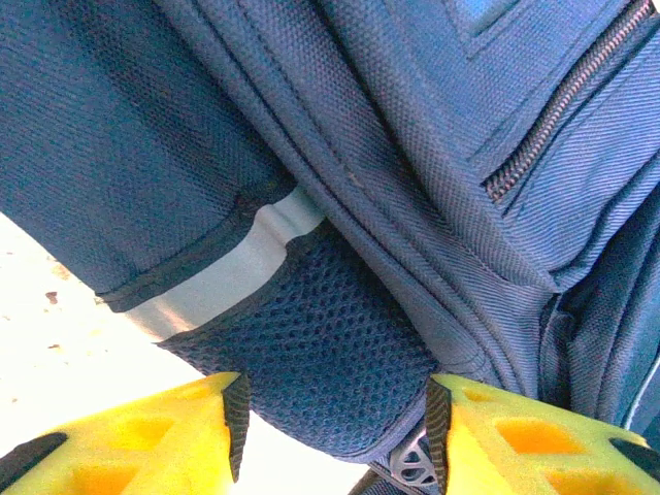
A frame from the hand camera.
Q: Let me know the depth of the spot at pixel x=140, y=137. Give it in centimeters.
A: 7.9 centimetres.
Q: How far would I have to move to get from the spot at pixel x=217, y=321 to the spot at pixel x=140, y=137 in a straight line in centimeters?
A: 4.2 centimetres.
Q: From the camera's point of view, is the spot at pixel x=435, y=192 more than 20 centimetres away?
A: No.
